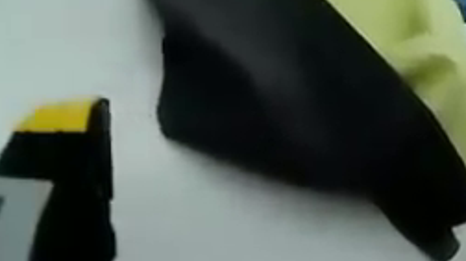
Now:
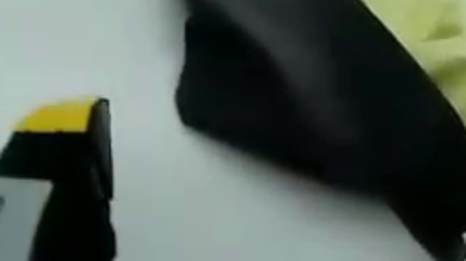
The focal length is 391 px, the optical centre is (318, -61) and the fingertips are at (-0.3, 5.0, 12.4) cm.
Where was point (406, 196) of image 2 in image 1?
[391, 195]
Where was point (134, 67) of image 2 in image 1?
[114, 82]
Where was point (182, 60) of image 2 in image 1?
[160, 75]
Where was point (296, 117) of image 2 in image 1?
[275, 126]
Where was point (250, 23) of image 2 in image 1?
[223, 36]
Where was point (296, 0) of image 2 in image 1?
[268, 11]
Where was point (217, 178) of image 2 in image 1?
[204, 189]
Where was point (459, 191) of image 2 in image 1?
[443, 188]
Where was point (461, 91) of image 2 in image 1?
[435, 89]
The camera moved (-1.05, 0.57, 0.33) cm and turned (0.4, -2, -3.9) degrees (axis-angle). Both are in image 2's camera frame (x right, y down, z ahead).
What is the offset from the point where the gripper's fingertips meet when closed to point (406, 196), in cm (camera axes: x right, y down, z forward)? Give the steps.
Same point in image 1: (391, 195)
Lens distortion: too large to triangulate
Depth ≈ 17.0 cm
Right of the camera ≈ 4.6 cm
Down from the camera ≈ 13.5 cm
From the fingertips = (right, down, depth) − fingertips = (4.6, 13.5, 17.0) − (-0.3, 5.0, 12.4) = (4.9, 8.5, 4.6) cm
Between the fingers? no
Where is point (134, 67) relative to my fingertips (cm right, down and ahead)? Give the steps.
Same point in image 1: (114, 82)
Lens distortion: too large to triangulate
Depth ≈ 15.7 cm
Right of the camera ≈ -8.4 cm
Down from the camera ≈ 5.8 cm
From the fingertips = (right, down, depth) − fingertips = (-8.4, 5.8, 15.7) − (-0.3, 5.0, 12.4) = (-8.1, 0.8, 3.3) cm
Between the fingers? no
